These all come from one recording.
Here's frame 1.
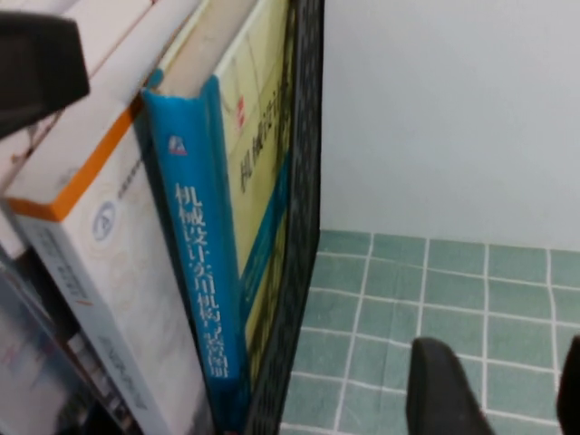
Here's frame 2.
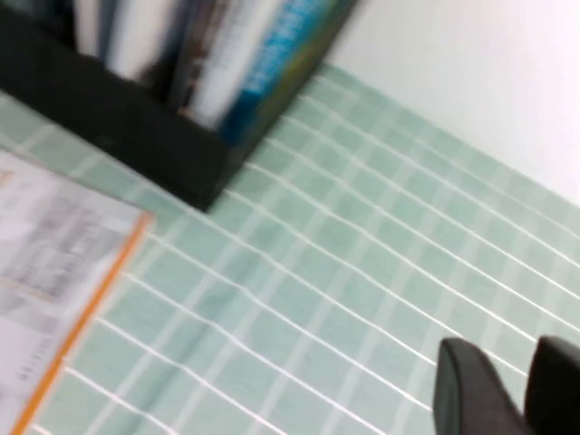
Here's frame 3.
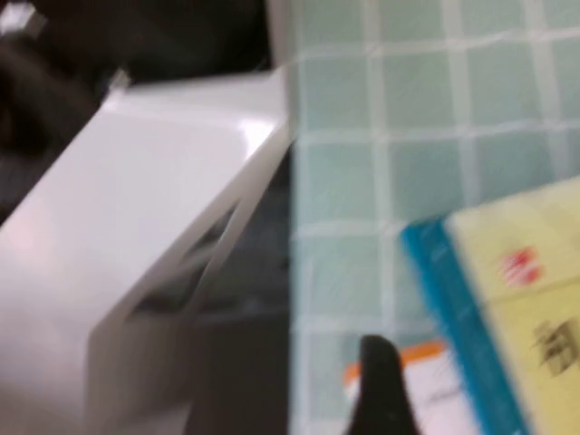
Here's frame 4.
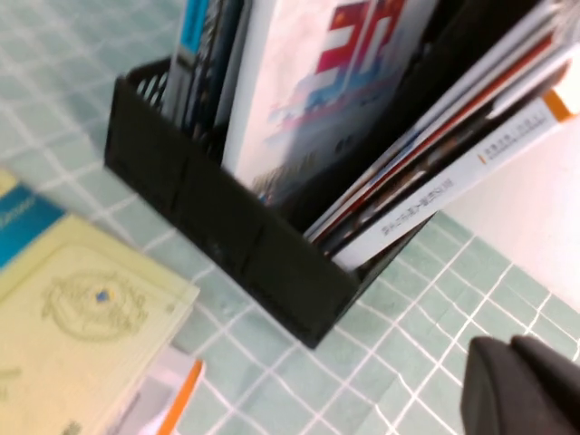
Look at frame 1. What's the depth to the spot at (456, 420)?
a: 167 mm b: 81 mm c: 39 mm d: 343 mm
b: 81 mm
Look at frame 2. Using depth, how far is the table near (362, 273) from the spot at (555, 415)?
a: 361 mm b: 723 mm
a: 361 mm
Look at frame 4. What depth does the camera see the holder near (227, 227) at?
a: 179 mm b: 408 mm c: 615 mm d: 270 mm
b: 408 mm
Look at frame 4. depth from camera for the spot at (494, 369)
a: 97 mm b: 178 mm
a: 97 mm
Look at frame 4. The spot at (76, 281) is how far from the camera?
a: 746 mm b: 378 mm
b: 378 mm
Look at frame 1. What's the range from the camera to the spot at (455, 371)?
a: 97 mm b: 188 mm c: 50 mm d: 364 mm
a: 97 mm
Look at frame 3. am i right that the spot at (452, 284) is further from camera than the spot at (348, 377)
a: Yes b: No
b: No
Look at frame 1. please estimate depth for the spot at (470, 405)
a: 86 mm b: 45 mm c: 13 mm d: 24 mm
a: 86 mm
